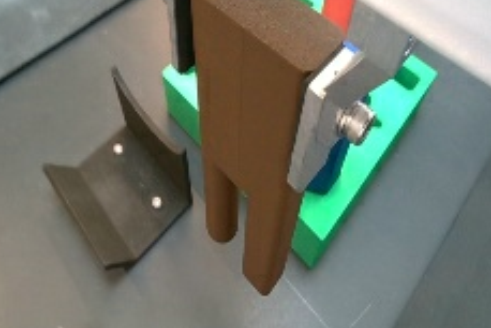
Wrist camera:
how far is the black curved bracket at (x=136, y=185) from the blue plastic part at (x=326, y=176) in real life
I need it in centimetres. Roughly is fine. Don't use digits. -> twenty-one centimetres
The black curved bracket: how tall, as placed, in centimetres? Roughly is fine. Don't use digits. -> six centimetres
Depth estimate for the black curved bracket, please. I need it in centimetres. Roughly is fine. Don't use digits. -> thirty-eight centimetres
